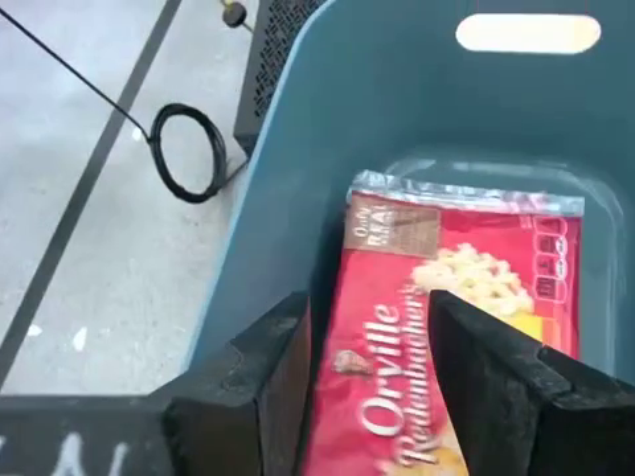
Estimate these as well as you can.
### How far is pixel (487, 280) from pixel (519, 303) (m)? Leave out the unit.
0.015

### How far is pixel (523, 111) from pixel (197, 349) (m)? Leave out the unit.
0.202

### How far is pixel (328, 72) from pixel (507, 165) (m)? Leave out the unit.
0.131

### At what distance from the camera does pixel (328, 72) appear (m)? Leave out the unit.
0.188

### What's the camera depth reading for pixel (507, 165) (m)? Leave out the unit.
0.254

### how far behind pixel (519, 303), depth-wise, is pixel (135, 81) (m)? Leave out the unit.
1.390

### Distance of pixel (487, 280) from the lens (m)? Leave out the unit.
0.181

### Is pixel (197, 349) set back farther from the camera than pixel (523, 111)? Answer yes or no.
No.

